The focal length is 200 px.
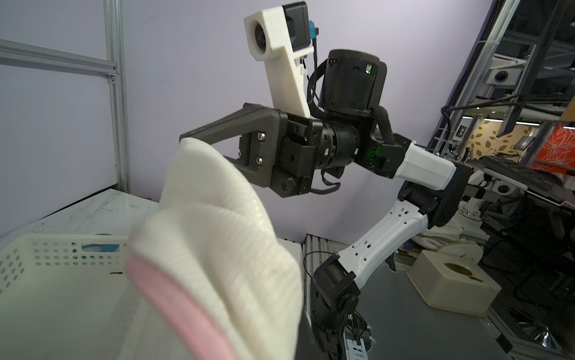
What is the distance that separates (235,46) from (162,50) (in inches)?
8.92

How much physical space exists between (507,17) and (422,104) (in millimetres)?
236

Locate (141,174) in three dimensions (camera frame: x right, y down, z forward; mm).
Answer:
(-530, -8, 759)

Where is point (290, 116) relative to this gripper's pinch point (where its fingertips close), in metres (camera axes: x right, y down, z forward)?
(0.007, -0.102, 0.088)

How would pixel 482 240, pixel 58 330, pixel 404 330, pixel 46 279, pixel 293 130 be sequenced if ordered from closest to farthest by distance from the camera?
pixel 293 130 → pixel 58 330 → pixel 46 279 → pixel 404 330 → pixel 482 240

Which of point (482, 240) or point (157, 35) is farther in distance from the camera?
point (482, 240)

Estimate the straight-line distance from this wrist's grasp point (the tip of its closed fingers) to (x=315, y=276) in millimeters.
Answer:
372

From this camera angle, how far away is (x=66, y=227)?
1.739ft

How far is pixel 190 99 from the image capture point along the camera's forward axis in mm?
647

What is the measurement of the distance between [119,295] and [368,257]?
509 millimetres

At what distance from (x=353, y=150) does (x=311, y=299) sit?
41.4 centimetres

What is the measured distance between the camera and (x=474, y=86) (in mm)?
542

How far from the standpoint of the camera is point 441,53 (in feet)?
1.77

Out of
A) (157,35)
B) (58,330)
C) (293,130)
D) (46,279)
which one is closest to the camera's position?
(293,130)

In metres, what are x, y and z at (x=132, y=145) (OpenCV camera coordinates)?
(-0.537, -0.107, 0.721)

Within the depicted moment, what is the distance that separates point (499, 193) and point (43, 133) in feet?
4.14

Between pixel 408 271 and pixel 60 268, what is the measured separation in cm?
93.9

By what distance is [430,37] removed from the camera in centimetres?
53.0

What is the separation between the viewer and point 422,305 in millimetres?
586

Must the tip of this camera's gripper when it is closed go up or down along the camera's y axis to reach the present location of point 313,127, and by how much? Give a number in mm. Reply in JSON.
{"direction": "up", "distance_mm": 88}

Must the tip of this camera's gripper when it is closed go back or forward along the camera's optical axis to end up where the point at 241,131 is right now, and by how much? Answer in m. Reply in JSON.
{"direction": "forward", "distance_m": 0.071}

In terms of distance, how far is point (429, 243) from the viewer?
70.0 centimetres

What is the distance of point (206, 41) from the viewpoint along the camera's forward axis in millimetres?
585

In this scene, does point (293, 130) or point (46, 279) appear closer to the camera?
point (293, 130)

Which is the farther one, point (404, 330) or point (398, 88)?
point (398, 88)

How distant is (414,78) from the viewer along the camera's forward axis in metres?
0.56

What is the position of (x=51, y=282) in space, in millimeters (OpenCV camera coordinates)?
(-459, 196, 401)
